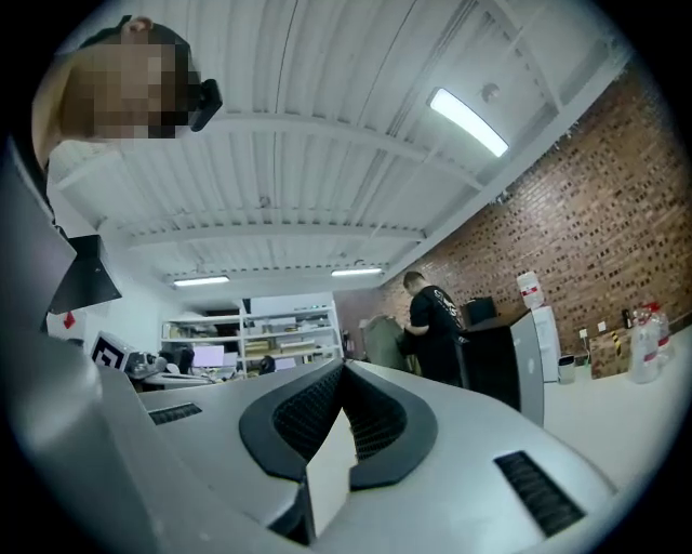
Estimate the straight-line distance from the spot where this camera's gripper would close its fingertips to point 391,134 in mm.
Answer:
2455

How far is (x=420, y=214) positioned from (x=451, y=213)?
0.78 meters

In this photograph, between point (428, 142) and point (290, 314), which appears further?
point (290, 314)

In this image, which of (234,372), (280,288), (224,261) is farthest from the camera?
(280,288)

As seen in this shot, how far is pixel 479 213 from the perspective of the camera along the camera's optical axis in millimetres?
2451

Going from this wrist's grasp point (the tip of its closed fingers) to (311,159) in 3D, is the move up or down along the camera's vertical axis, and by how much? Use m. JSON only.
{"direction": "up", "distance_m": 1.703}

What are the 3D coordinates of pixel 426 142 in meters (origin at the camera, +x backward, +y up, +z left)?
(-1.645, 1.858, -1.136)

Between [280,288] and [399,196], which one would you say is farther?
[280,288]

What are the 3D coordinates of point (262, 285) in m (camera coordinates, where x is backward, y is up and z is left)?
(-5.123, -0.147, 2.660)

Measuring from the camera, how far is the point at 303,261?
186.46 inches

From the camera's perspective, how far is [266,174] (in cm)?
196.4

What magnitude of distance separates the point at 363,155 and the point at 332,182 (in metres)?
0.64

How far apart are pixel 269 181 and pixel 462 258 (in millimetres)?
3892

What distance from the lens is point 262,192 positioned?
2.23 m

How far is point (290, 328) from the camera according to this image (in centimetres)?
441.1

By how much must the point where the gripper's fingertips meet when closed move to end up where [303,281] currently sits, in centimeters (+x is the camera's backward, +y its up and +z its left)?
(-549.3, 1.2, 134.2)

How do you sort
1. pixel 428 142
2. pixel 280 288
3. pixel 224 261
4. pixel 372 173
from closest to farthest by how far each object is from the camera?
pixel 428 142 < pixel 372 173 < pixel 224 261 < pixel 280 288

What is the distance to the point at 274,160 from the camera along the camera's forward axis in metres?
1.79

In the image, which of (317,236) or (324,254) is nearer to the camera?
(317,236)

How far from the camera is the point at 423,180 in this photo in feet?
7.99

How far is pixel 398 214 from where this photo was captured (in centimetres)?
334.1

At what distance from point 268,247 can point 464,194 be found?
182.06 inches

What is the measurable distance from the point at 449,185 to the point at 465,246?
1275 mm

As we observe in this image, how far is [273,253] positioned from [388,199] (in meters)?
3.04

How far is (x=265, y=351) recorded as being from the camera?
3819 millimetres

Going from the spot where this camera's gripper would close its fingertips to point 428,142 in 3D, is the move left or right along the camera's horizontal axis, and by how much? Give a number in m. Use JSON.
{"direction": "right", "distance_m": 1.177}

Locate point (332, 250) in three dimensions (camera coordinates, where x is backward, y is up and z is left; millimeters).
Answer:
(-4401, 828, 257)
